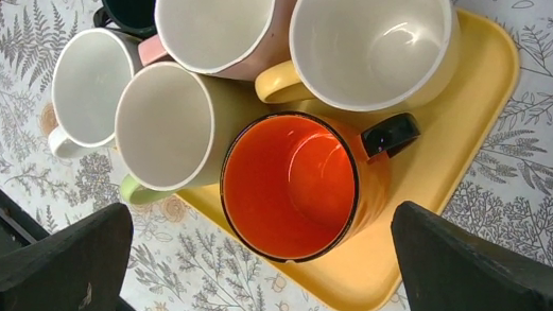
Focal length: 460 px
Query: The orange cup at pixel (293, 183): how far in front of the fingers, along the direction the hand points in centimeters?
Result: Looks like 11.9 centimeters.
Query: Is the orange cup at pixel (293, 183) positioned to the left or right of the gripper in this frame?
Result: Right!
